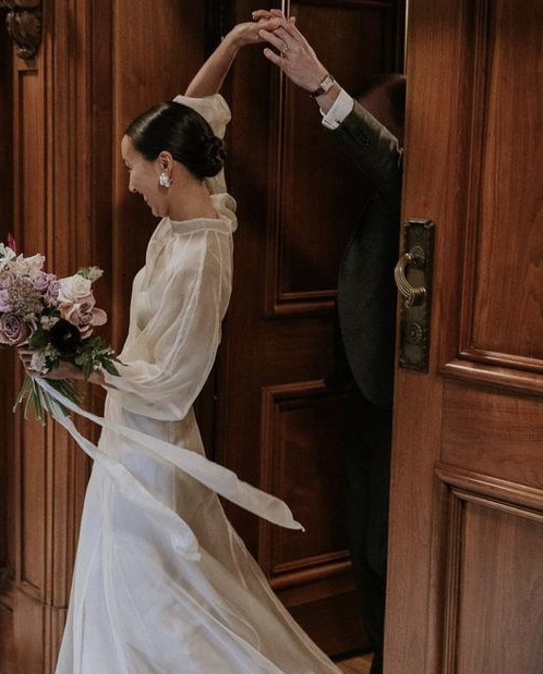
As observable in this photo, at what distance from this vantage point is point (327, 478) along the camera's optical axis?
11.8 feet

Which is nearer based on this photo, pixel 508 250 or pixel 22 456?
pixel 508 250

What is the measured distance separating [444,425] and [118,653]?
0.95m

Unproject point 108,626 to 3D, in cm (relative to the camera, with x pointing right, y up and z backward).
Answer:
(-38, -69, -283)

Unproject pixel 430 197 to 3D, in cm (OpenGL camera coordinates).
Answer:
(33, 29, -250)

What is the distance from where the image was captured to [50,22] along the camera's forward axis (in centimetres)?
305

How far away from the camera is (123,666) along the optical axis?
110 inches

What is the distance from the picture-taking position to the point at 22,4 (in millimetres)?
3042

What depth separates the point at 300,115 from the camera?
334 centimetres

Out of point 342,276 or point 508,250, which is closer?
point 508,250

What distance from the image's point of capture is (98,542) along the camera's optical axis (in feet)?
9.40

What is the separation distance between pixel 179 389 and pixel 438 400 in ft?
2.04

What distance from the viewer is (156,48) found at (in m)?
3.10

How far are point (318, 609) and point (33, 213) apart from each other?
1.47m

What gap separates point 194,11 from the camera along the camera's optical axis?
316cm

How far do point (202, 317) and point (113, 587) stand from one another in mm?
670

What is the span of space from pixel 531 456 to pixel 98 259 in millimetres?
1295

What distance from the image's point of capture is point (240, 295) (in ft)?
10.8

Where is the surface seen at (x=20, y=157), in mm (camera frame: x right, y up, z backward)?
(-680, 487, -3237)

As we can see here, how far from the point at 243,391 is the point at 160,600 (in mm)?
708
